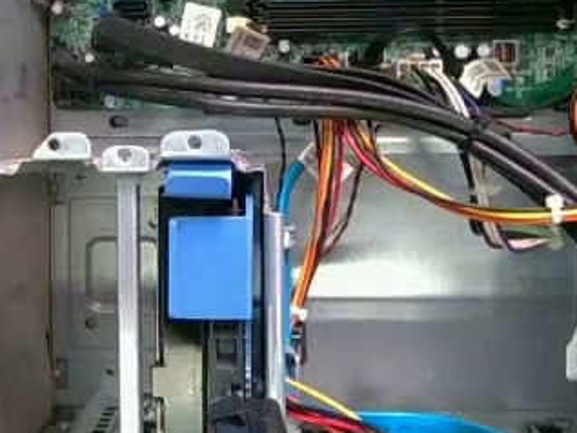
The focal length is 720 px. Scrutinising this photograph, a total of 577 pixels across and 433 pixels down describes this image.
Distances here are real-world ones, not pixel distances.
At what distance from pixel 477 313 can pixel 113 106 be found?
19.4 cm

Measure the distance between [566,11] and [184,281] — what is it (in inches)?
8.76

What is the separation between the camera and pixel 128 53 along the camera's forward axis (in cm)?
25.6

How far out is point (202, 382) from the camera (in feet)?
0.634

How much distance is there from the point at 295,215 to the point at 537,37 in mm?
134

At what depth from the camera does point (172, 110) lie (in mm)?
328

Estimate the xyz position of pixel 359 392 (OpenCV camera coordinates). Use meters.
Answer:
(0.032, 0.082, 0.354)

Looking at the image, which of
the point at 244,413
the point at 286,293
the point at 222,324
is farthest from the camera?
the point at 286,293

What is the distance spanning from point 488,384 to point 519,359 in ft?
0.061

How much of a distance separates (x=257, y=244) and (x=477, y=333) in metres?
0.193

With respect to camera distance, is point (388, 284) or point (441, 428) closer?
point (441, 428)

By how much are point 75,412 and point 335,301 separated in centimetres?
13.2

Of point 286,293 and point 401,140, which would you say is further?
point 401,140

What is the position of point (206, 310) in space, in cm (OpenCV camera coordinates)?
(-2.1, 2.4, 18.6)

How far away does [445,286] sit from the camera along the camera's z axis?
1.152 feet

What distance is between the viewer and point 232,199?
186 millimetres

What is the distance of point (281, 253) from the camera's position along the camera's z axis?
0.651 feet

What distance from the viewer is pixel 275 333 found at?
0.655ft

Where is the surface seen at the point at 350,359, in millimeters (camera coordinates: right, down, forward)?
(28, 66, 352)

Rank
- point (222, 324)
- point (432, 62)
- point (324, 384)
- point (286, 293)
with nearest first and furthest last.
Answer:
point (222, 324)
point (286, 293)
point (432, 62)
point (324, 384)

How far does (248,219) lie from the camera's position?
0.610 feet

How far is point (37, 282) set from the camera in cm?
31.3
